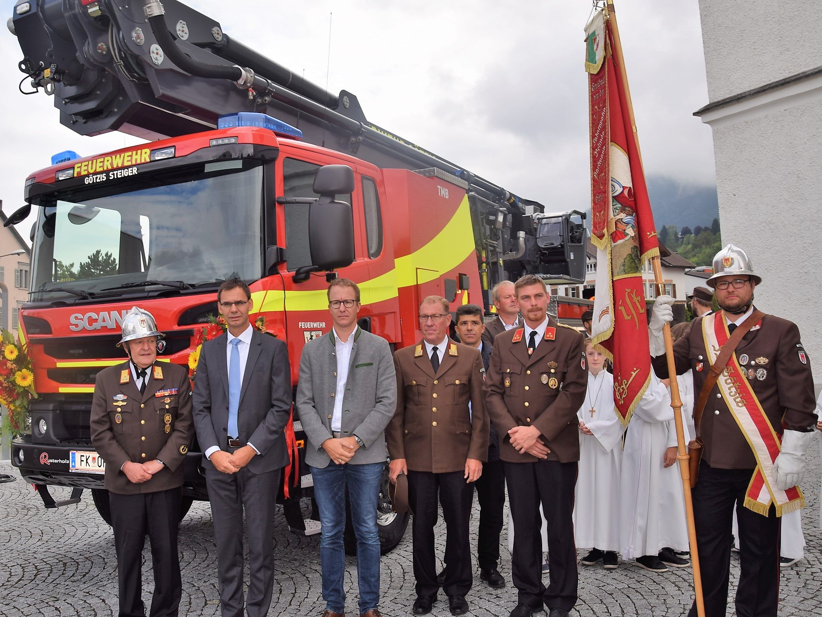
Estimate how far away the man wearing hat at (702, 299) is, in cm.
572.3
